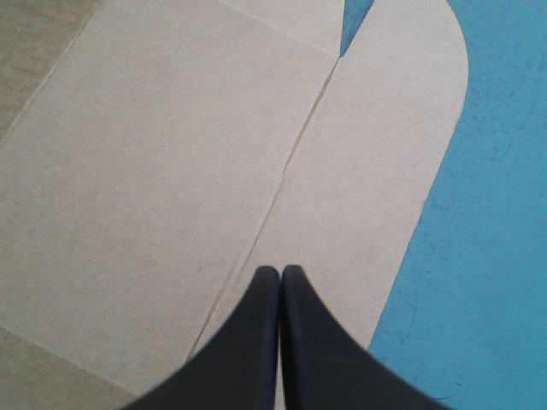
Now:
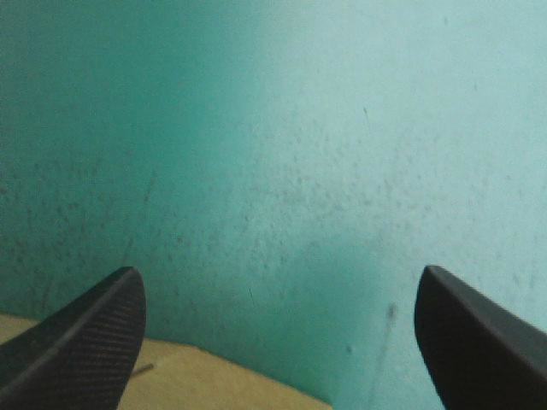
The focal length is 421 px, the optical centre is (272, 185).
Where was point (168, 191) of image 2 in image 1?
out of view
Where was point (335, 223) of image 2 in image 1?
out of view
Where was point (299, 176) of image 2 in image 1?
out of view
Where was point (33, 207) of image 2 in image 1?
out of view
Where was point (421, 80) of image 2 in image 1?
out of view
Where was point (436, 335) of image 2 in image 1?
on the gripper
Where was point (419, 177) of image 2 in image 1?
out of view
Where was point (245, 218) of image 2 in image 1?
out of view
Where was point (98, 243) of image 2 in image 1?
out of view
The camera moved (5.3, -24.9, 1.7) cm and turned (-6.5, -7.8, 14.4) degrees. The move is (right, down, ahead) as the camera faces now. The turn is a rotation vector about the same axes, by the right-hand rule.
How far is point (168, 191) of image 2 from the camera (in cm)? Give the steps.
Same point in image 1: out of view, so can't triangulate
Depth: about 31.9 cm
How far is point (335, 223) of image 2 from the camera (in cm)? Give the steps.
Same point in image 1: out of view, so can't triangulate
Depth: about 29.8 cm
